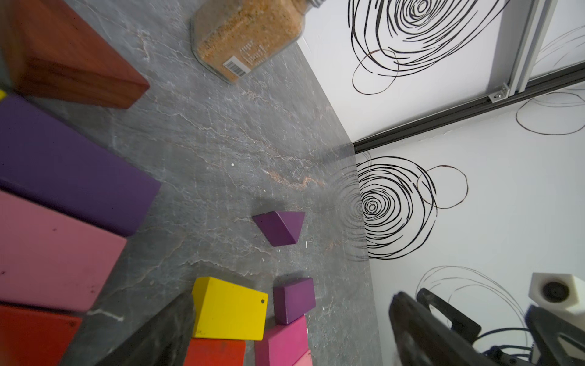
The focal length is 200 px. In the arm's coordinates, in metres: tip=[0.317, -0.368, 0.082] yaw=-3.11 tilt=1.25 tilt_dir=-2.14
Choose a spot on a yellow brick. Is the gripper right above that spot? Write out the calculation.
Yellow brick: at (229, 309)
Spot straight below the gripper: (204, 297)
Offset right in the picture ≈ 0.021 m
Offset up in the picture ≈ -0.007 m
Picture right, in the arm's axes = (cos(yaw), sin(yaw)) = (cos(-3.11), sin(-3.11)) = (-1.000, -0.032)
Picture up, in the arm's axes = (-sin(yaw), cos(yaw)) = (0.032, -1.000)
Move = offset right × picture right + offset up × picture up = 0.021 × (-1.000, -0.032) + (-0.007) × (0.032, -1.000) = (-0.021, 0.006) m
New position = tip + move = (0.317, -0.368) + (-0.021, 0.006) = (0.296, -0.362) m
Length of the move = √((-0.021)² + 0.006²) = 0.022 m
Lined up (within 0.02 m)? 0.022 ≥ 0.02, so no
